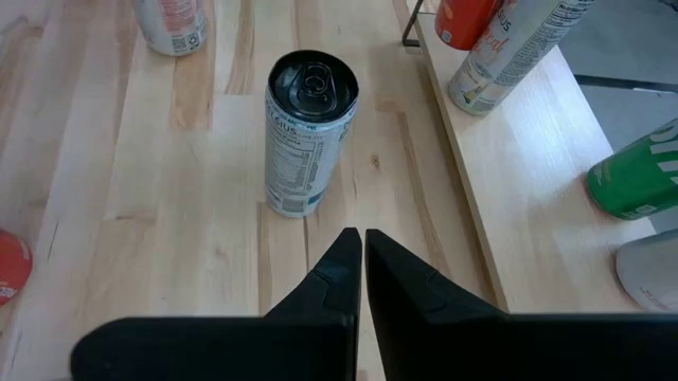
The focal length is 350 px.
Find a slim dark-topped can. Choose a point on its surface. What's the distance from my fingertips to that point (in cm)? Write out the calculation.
Where the fingertips would meet: at (371, 246), depth: about 10.9 cm
Slim dark-topped can: at (311, 89), depth: about 20.4 cm
Ahead = object depth - fingertip depth = 20.4 - 10.9 = 9.5 cm
Right of the fingertips: about -2.6 cm
Down from the fingertips: about -7.7 cm
Total distance = sqrt(ahead^2 + right^2 + down^2) = sqrt(9.5^2 + (-2.6)^2 + (-7.7)^2) = 12.5 cm
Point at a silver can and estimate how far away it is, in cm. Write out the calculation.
Location: (171, 19)
Opposite edges: (141, 28), (204, 28)
Apparent span = 204 - 141 = 63 px
Actual span: about 6.3 cm
Depth = focal length * actual span / apparent span = 350 * 6.3 / 63 = 35.0 cm
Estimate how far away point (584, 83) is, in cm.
182.5
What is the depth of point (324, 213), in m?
0.340
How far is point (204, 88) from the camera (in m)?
0.377
